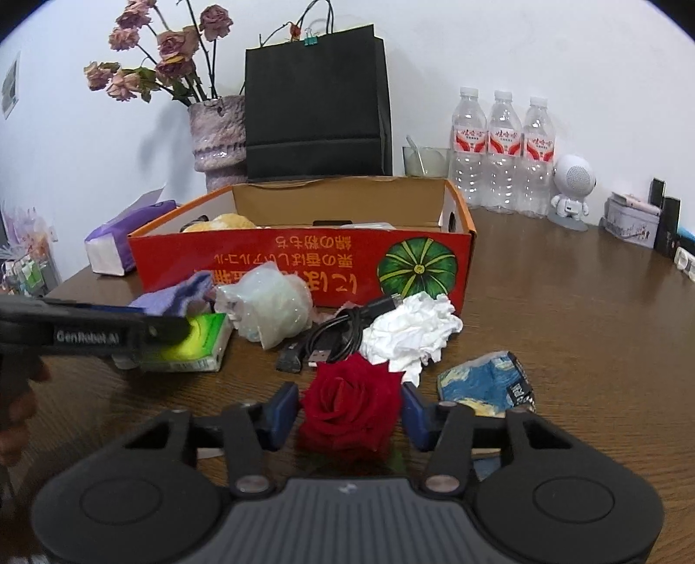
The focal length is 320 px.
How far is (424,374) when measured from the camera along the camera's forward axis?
0.202 metres

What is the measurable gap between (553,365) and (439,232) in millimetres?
127

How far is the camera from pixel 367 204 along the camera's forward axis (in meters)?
0.438

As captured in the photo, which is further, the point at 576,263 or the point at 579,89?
the point at 579,89

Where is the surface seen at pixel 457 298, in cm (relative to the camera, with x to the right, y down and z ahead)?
(8.5, -1.2, 24.1)

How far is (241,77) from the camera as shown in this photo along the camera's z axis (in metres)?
0.548

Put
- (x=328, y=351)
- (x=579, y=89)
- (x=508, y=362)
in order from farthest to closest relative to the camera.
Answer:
(x=579, y=89)
(x=328, y=351)
(x=508, y=362)

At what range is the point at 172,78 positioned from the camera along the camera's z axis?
1.526ft

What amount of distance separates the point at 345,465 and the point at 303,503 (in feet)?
0.297

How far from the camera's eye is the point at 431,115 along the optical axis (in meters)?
0.511

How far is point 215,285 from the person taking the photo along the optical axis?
0.285m

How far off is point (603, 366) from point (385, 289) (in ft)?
0.610

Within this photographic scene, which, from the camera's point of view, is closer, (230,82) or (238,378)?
(238,378)

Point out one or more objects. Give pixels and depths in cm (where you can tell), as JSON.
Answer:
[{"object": "crumpled white tissue", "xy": [410, 332], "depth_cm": 19.2}, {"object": "blue wrapper", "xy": [486, 384], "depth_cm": 16.8}, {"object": "green packet", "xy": [199, 343], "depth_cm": 20.5}, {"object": "plastic bag ball", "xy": [269, 306], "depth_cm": 20.0}, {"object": "black USB cable", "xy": [334, 336]}]

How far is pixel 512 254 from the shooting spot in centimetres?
36.3

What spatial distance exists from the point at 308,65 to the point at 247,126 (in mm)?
160

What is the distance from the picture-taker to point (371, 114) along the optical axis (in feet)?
1.436

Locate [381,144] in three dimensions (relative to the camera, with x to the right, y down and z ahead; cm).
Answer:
(5.4, -27.0, 46.3)
